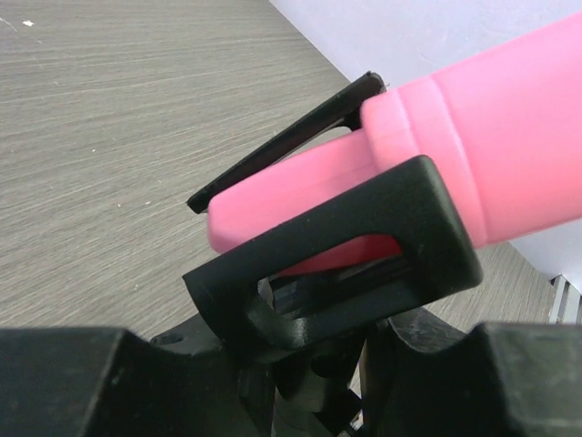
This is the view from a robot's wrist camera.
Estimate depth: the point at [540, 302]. 49.9 cm.
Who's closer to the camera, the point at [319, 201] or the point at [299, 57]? The point at [319, 201].
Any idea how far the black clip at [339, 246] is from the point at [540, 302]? 54.9 cm.
